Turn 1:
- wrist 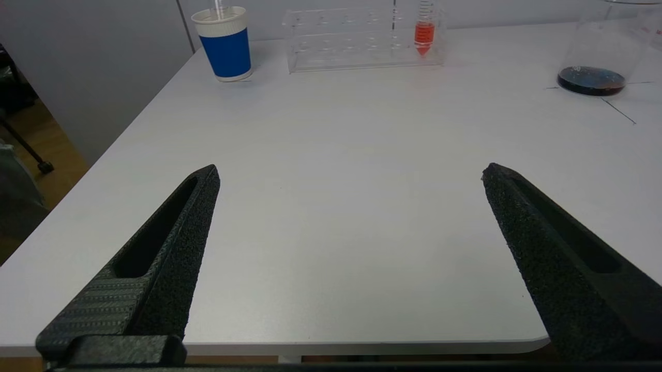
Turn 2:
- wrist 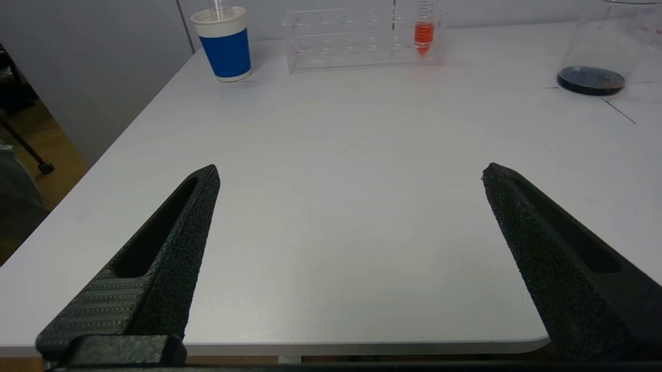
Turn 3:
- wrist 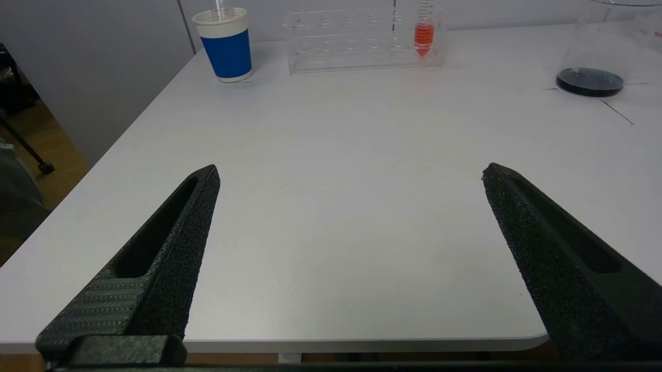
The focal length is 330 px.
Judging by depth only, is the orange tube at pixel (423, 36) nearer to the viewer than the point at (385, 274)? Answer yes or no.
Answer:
no
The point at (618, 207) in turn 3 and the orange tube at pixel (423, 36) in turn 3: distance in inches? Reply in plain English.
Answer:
They're about 13.4 inches apart.
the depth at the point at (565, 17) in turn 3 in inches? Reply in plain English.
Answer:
About 24.8 inches from the camera.
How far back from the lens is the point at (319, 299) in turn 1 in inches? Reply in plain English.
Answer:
Estimated at 9.0 inches.
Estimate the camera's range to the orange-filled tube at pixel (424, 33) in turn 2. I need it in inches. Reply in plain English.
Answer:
19.2 inches from the camera.
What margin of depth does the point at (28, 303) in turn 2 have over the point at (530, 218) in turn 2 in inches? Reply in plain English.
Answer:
It's 6.0 inches deeper.
